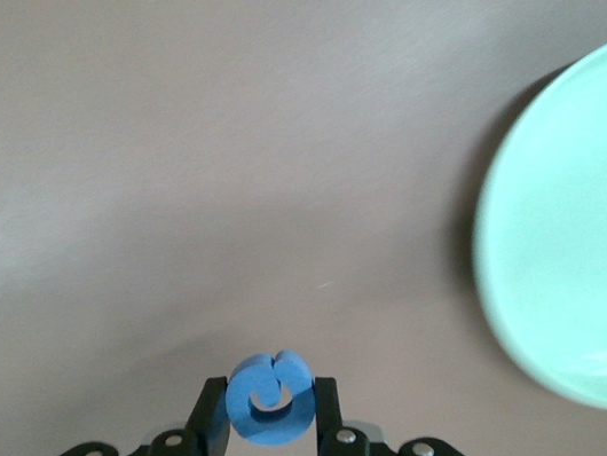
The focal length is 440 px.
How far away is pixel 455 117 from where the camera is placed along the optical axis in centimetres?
23.8

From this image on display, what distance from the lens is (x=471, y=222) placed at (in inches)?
9.70

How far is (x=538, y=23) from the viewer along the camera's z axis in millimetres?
232

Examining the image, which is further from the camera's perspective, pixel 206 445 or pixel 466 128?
pixel 466 128

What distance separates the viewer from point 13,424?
0.846 feet

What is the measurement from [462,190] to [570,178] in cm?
5.8

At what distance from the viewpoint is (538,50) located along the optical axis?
0.768ft

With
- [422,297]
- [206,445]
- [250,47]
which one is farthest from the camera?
[422,297]

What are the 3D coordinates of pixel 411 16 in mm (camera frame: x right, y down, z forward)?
(56, -109, 230)

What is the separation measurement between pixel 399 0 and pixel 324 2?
3.8cm

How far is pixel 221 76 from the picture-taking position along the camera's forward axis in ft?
0.760

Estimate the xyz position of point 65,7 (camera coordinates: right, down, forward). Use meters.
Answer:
(-0.120, -0.112, 0.224)

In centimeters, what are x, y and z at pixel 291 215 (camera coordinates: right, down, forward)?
(-0.7, -0.6, 24.4)

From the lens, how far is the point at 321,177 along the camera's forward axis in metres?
0.241

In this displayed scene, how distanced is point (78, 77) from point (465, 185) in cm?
21.3

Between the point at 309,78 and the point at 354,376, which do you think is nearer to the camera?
the point at 309,78

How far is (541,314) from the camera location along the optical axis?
0.817ft

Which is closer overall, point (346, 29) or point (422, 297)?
point (346, 29)

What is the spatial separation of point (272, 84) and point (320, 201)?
6.6 cm

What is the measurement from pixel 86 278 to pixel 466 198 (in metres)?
0.216

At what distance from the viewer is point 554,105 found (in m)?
0.228

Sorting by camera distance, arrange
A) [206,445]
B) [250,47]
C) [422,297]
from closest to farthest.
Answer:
[206,445], [250,47], [422,297]

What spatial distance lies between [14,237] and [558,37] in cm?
31.1
